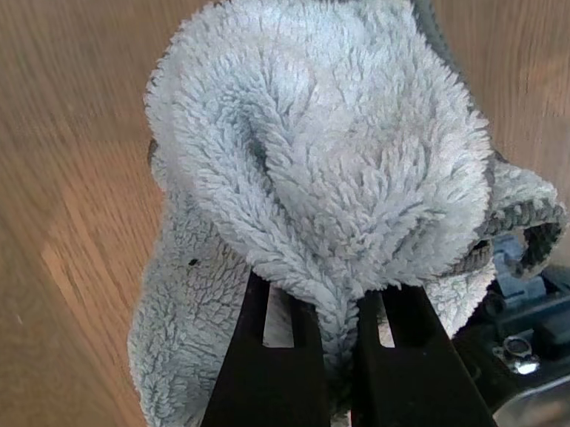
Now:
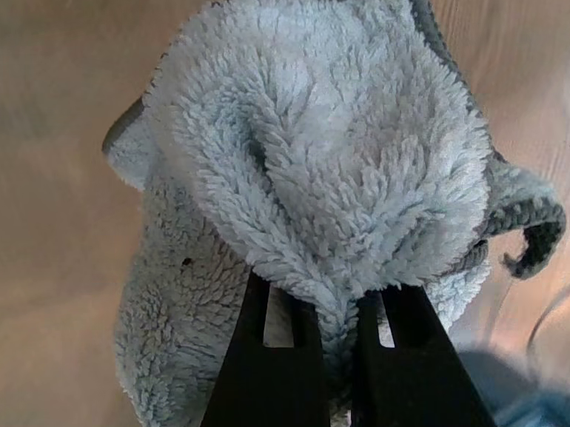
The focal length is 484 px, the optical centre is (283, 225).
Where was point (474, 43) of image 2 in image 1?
out of view
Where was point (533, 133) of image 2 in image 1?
out of view
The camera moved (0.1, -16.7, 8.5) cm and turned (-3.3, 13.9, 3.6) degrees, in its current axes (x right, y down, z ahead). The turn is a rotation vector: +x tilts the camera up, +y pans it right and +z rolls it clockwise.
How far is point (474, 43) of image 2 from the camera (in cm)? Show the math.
Same point in image 1: out of view, so can't triangulate
Depth by eye: about 41.1 cm
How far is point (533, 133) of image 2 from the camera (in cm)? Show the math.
Same point in image 1: out of view, so can't triangulate
Depth by eye: about 51.4 cm
